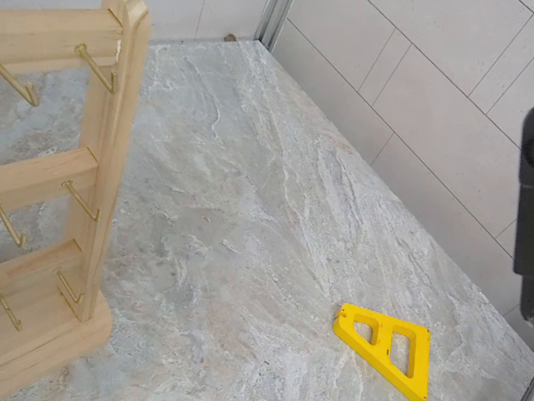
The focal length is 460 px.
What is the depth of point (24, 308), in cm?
37.5
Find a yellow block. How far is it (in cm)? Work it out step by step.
Position in the image: (374, 350)
Endpoints: (350, 304), (428, 373)
Size in pixels = √((428 - 350)² + (373 - 304)²) = 104 px
Actual size ≈ 11.6 cm
Depth = focal length · actual size / size in pixels = 460 · 11.6 / 104 = 51.3 cm
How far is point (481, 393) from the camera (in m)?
0.568
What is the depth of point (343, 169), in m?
0.713
